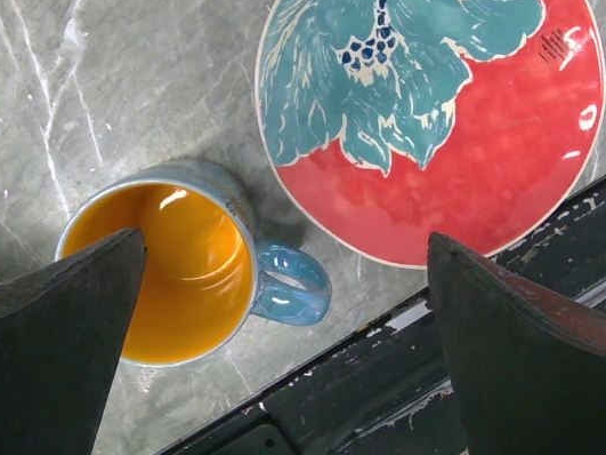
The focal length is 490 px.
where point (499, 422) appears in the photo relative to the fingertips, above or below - below
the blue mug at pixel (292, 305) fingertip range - 93 millimeters
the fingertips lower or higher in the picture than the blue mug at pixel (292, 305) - higher
